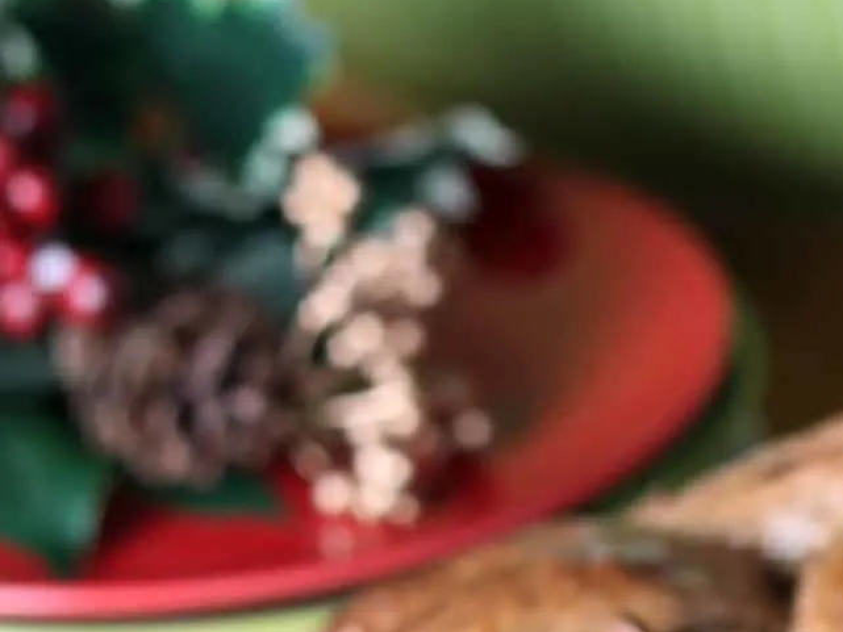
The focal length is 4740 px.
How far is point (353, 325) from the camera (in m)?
0.793
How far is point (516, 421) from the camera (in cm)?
81.2
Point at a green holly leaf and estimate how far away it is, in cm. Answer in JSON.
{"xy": [228, 65], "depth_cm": 82.9}
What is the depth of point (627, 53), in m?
0.885
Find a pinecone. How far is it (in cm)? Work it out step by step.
Location: (188, 385)
Endpoints: (67, 390), (307, 383)
Size in pixels = √((307 - 67)² + (390 - 383)²) = 240 px
True size ≈ 3.9 cm
Depth = focal length · true size / size in pixels = 4740 · 3.9 / 240 = 77.0 cm
